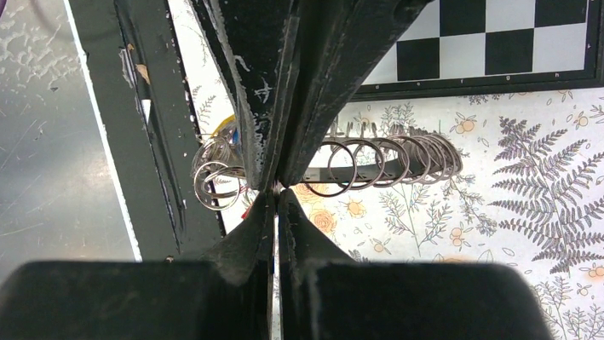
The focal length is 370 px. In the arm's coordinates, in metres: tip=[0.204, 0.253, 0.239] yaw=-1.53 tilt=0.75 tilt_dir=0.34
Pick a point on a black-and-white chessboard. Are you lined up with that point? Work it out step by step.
Black-and-white chessboard: pixel (510, 35)
Spot straight below the gripper: (341, 130)
Error right in the picture ~ 0.139 m
Error up in the picture ~ 0.084 m
Picture right, in the arm's axes = (cos(yaw), sin(yaw)) = (cos(-1.53), sin(-1.53)) = (0.041, -0.999)
Picture up, in the arm's axes = (-sin(yaw), cos(yaw)) = (0.999, 0.041)
Move = error right * picture right + error up * picture up = 0.139 * (0.041, -0.999) + 0.084 * (0.999, 0.041) = (0.090, -0.135) m
Goal = tip + move = (0.204, 0.253) + (0.090, -0.135) = (0.294, 0.118) m
Distance to move = sqrt(0.090**2 + (-0.135)**2) = 0.162 m
Lined up (within 0.02 m)? 0.162 >= 0.02, so no
